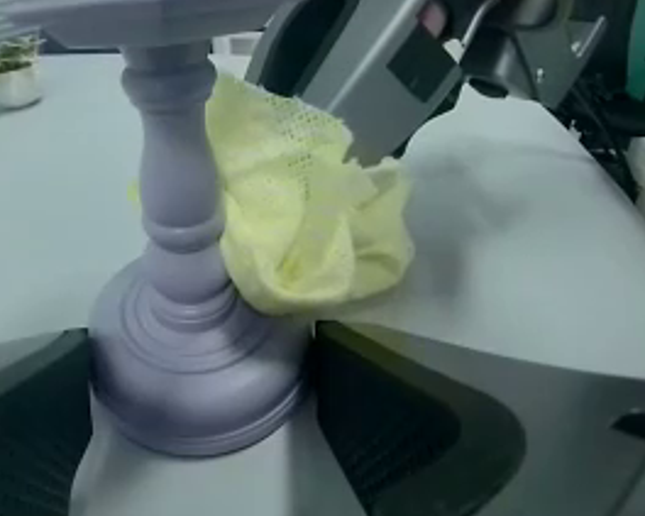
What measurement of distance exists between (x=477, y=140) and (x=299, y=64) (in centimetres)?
19.1

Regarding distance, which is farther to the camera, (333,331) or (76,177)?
(76,177)

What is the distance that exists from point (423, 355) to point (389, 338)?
11 millimetres

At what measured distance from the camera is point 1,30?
1.753 ft

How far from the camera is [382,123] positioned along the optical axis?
0.10 metres

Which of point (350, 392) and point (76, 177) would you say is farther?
point (76, 177)

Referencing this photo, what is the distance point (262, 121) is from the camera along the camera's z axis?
0.08 meters

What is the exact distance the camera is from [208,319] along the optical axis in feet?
0.34

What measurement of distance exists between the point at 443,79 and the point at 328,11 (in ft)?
0.19

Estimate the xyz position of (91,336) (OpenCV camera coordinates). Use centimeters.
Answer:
(-6.8, 2.8, 10.1)

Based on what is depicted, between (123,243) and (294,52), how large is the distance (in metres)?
0.12

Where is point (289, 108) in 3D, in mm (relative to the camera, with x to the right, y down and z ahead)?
(-7, -35, 83)

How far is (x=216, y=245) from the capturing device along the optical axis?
9.7cm

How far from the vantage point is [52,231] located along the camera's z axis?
154 millimetres

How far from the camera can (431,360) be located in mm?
84

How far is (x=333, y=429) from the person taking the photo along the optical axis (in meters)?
0.12

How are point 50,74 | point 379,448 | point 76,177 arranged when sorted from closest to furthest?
point 379,448, point 76,177, point 50,74
